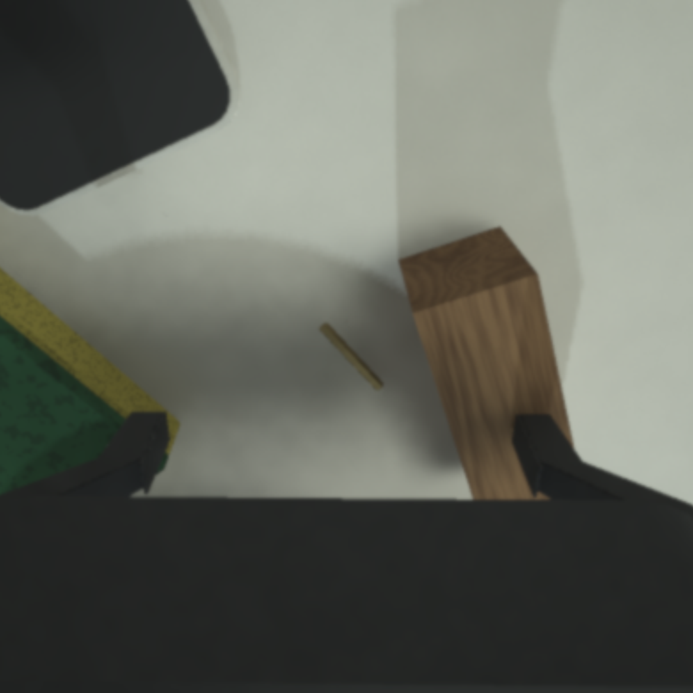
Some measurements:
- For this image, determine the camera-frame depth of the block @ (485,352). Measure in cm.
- Depth: 16.2 cm.
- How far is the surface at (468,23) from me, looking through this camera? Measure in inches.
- That's 6.2 in.
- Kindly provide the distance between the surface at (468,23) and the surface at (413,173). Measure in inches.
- They're about 1.6 in apart.
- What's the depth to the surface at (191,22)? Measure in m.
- About 0.149 m from the camera.
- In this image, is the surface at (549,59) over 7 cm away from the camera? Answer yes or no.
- Yes
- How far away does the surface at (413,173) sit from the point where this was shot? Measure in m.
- Estimated at 0.176 m.
